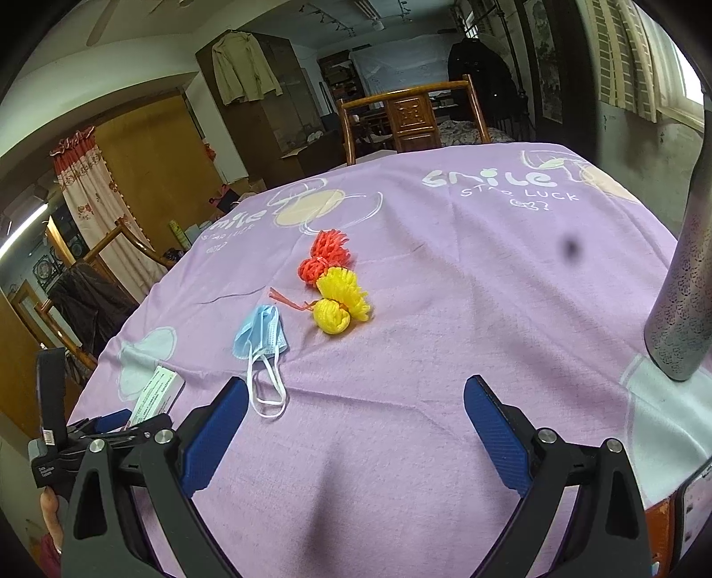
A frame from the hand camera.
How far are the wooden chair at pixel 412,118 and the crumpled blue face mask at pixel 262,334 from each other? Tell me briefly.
Close to 1044 mm.

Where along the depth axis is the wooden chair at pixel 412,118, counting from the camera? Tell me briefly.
Depth: 886 mm.

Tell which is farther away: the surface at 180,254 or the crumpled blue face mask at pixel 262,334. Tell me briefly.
The surface at 180,254 is farther.

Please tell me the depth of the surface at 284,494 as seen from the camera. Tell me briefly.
It's about 144 mm away.

